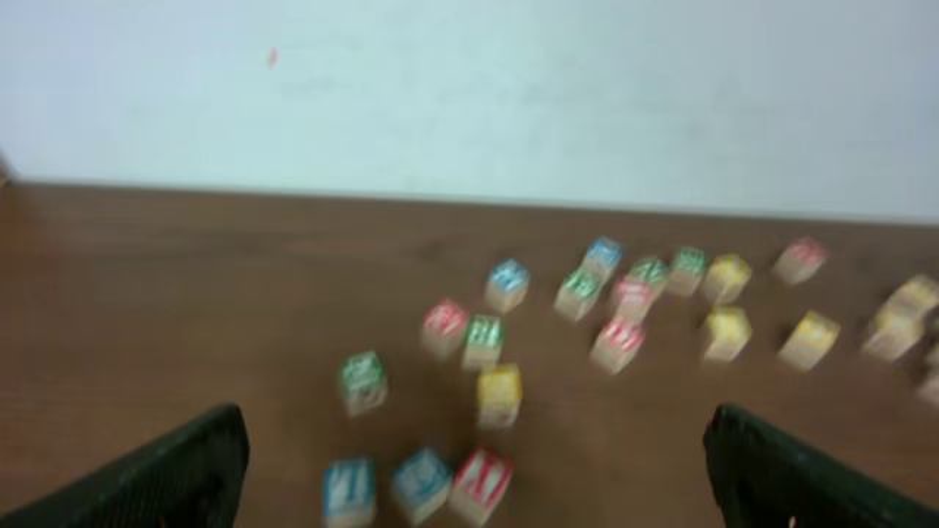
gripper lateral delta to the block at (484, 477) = 0.9 centimeters right.
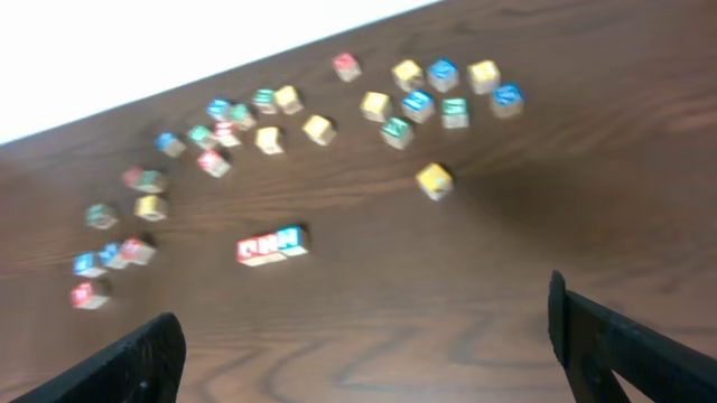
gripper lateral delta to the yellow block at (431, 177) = 9.6 centimeters right.
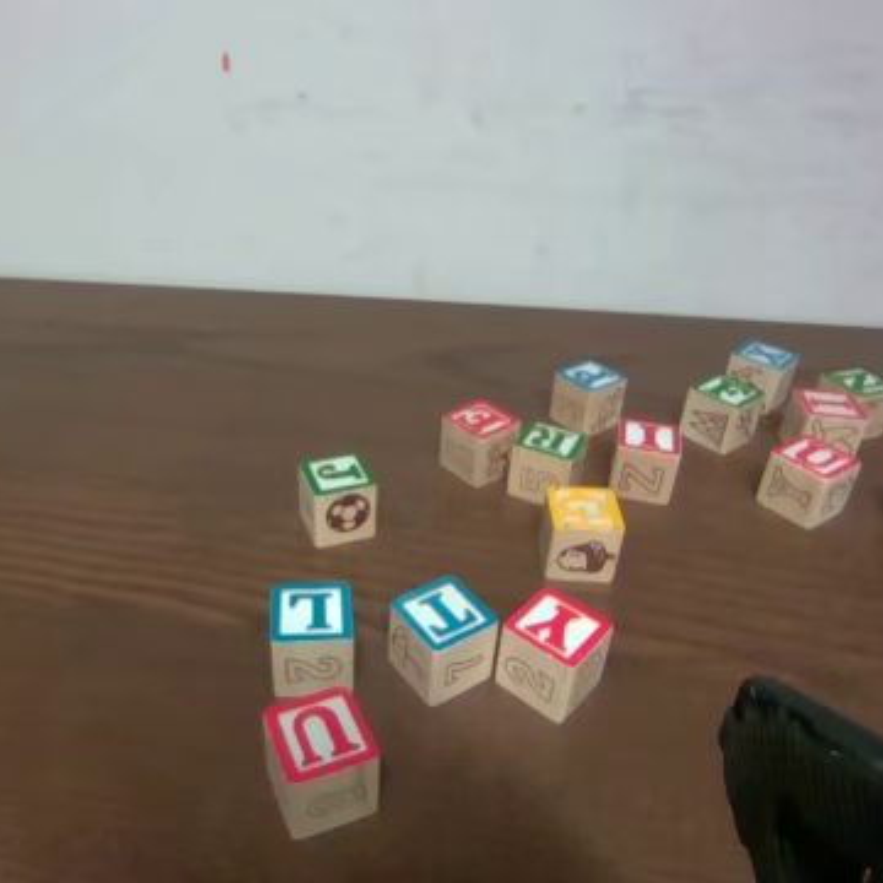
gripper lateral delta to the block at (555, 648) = 7.7 centimeters right.
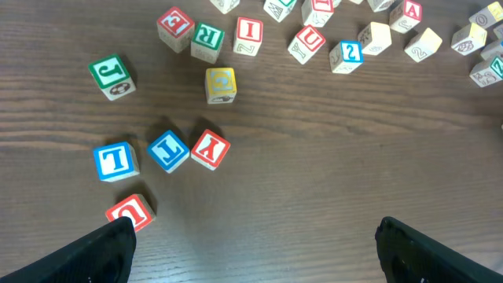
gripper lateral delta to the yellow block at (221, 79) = 3.4 centimeters left.
